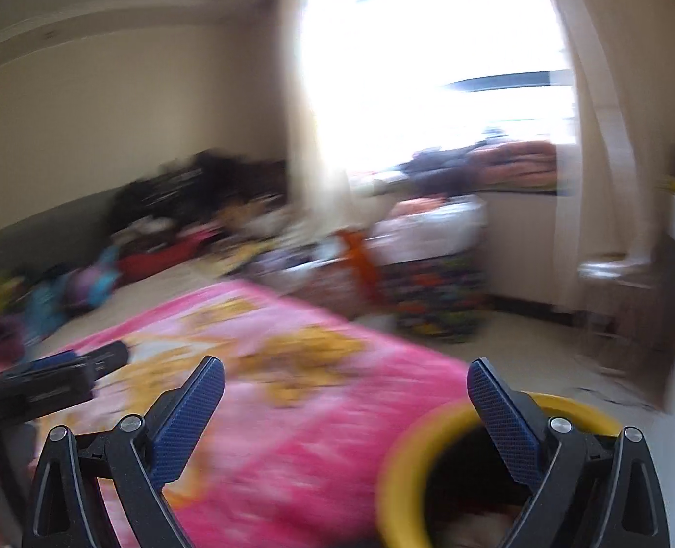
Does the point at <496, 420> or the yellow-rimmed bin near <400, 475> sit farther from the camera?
the yellow-rimmed bin near <400, 475>
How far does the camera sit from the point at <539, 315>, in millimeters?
1293 millimeters
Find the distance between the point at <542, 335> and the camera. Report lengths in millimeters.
1166 millimeters
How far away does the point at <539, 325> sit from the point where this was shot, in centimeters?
124.2 centimeters
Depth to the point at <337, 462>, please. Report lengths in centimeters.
28.6 centimeters
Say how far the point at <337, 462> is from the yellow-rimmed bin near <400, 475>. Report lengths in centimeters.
8.5 centimeters
